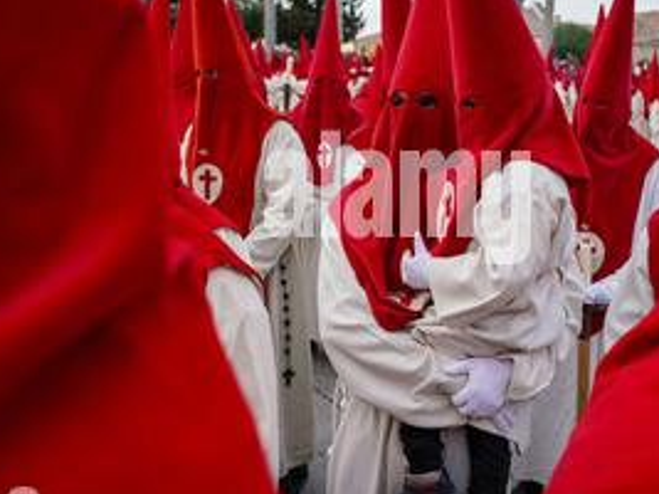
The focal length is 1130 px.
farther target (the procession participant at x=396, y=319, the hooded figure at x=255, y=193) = the hooded figure
